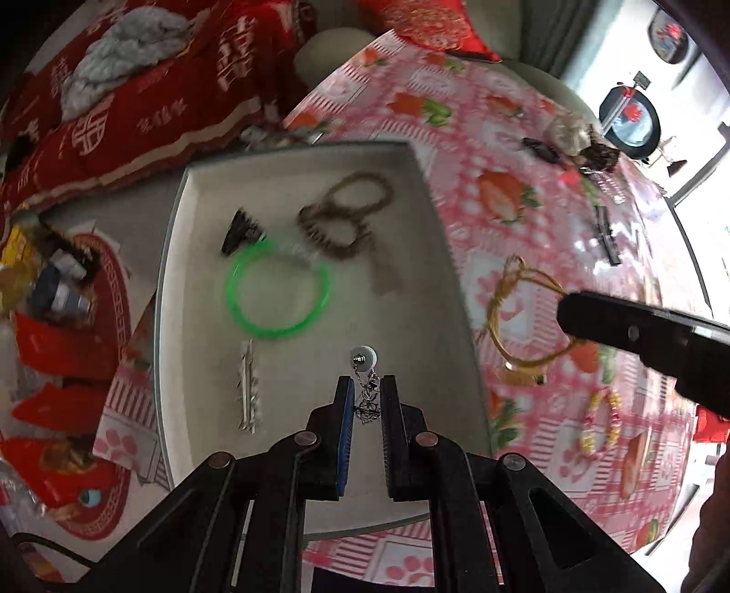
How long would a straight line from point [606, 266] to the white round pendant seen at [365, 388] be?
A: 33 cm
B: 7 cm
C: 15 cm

A

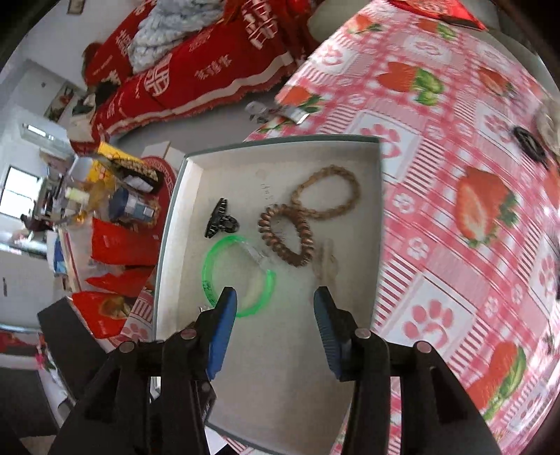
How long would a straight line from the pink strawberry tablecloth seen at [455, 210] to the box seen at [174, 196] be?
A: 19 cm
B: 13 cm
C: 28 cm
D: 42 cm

C

